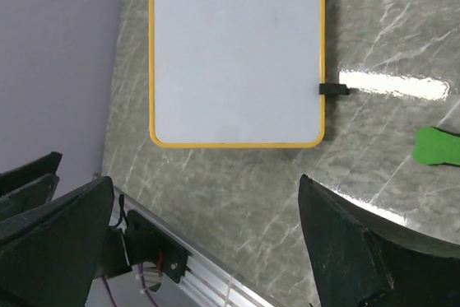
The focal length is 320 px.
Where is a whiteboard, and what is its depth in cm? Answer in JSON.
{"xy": [237, 12], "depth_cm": 38.2}
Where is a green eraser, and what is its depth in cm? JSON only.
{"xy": [438, 146], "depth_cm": 30.8}
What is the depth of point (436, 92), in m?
0.32
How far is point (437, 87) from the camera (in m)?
0.32
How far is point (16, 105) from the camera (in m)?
0.68
